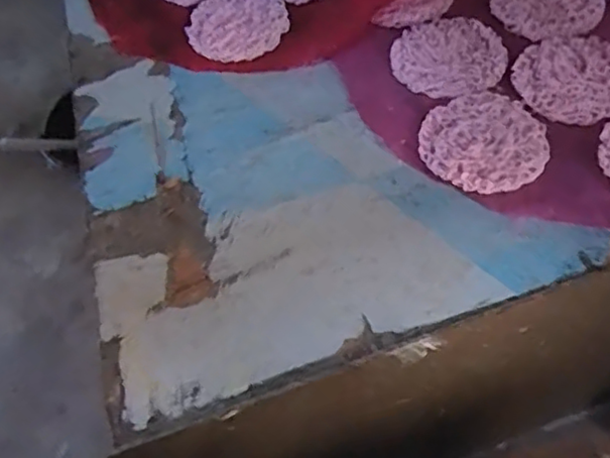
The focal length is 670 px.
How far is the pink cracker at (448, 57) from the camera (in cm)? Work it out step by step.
Endpoints: (389, 57), (508, 57)
True size ≈ 8.6 cm
Size in pixels = 508 − 389 = 119 px
Depth = focal length × true size / size in pixels = 670 × 8.6 / 119 = 48.4 cm
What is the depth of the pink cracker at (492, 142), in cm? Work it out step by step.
Endpoints: (417, 147), (549, 147)
True size ≈ 8.5 cm
Size in pixels = 549 − 417 = 132 px
Depth = focal length × true size / size in pixels = 670 × 8.5 / 132 = 43.1 cm
